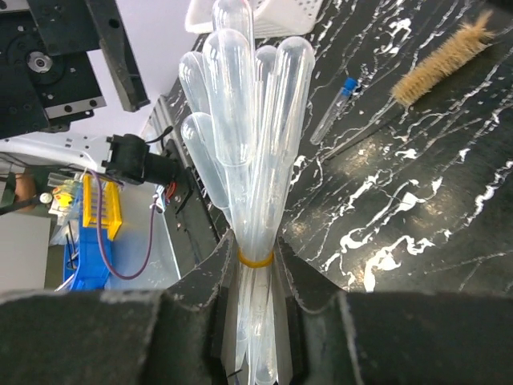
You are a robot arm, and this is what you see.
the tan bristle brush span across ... 2.7 centimeters
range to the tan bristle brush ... 27.9 centimeters
